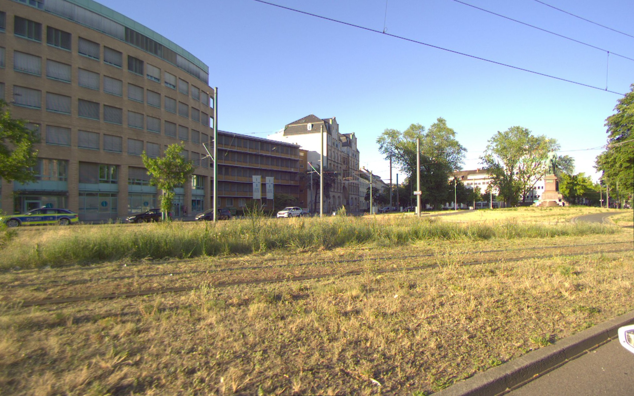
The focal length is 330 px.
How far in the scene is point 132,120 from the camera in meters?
43.5

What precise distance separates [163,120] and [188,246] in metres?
45.0

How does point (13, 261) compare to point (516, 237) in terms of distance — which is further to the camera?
point (516, 237)

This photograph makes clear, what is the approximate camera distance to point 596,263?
7.40 meters

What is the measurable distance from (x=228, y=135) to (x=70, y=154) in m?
33.3

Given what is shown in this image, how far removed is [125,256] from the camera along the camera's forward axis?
26.4ft

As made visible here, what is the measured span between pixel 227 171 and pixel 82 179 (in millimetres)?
30715

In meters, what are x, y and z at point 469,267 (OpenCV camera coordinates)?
(3.24, 1.39, 7.01)

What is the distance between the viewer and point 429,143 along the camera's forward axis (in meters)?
70.5

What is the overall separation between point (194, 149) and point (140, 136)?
10.4 m

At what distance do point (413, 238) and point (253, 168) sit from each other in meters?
64.0

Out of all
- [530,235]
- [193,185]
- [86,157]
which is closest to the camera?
[530,235]

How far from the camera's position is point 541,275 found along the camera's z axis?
6.22 m

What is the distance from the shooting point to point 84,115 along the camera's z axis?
38407 mm

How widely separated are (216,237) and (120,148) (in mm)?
40044

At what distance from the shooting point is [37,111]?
35.1 metres

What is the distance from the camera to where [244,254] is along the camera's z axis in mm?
8978

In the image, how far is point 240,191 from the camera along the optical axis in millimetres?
70039

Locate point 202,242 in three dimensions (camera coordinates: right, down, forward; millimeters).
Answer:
(-3307, 1131, 9176)

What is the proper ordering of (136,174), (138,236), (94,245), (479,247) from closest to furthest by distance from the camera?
(94,245) → (138,236) → (479,247) → (136,174)

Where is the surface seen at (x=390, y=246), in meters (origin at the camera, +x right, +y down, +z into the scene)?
(2.25, 1.41, 10.30)

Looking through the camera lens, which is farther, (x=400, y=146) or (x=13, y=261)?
(x=400, y=146)

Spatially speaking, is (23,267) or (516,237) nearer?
(23,267)
